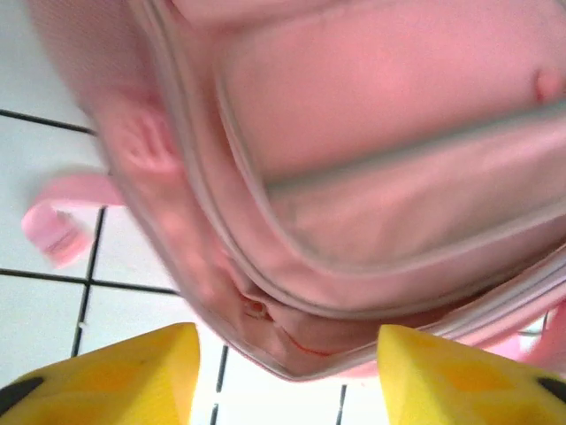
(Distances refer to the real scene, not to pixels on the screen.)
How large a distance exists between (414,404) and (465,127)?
19.3 centimetres

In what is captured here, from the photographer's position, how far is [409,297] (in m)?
0.186

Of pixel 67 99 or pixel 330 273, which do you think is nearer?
pixel 330 273

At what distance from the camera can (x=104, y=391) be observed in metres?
0.068

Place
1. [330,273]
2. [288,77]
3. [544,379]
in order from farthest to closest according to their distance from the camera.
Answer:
1. [288,77]
2. [330,273]
3. [544,379]

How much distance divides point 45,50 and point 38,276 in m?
0.147

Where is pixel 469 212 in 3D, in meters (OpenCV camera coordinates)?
(0.108, -0.001, 0.199)

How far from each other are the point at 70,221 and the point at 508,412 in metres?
0.251

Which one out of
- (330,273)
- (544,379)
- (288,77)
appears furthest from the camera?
(288,77)

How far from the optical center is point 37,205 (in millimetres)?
226

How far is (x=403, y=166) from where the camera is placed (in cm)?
20.1

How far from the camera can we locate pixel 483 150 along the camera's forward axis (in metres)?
0.211

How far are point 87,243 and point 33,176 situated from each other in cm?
5.5

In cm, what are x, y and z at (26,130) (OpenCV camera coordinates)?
(-16.6, -5.5, 22.6)

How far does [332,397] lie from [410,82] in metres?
0.240

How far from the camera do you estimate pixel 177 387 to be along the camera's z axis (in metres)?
0.082

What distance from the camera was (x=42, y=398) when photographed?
0.063 meters

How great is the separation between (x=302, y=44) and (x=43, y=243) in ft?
0.696

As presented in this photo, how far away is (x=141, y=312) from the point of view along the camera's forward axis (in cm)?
24.3

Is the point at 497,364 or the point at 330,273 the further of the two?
the point at 330,273

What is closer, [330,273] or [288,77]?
[330,273]

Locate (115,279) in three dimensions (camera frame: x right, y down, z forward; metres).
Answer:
(-0.114, 0.044, 0.239)

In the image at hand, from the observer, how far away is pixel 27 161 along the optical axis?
226mm
